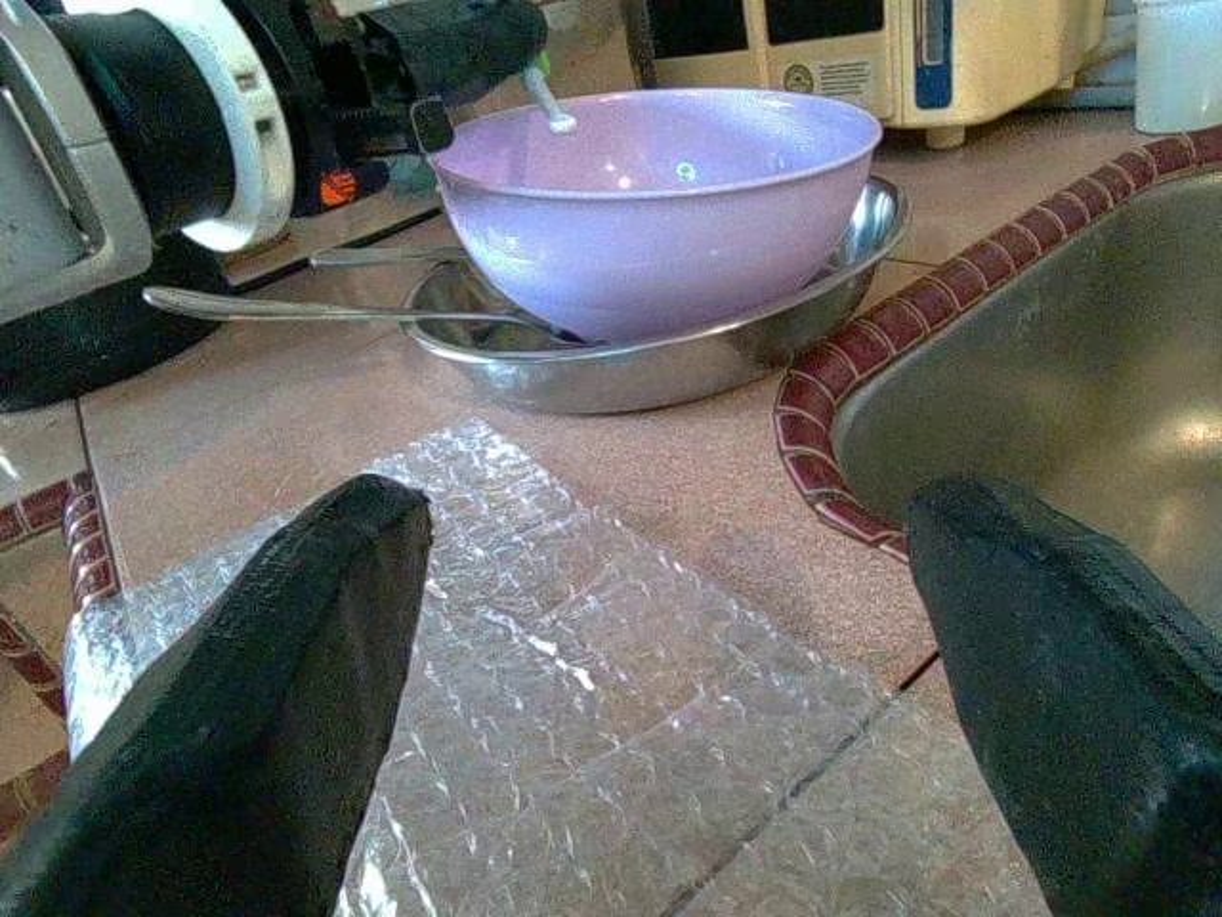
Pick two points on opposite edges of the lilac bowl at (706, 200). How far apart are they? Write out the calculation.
Actual size ≈ 12.1 cm
Edge pixels: (463, 244), (868, 172)
Apparent size = √((868 − 463)² + (244 − 172)²) = 411 px
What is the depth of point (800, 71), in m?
0.404
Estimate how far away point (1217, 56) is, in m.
0.324
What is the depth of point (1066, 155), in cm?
35.5
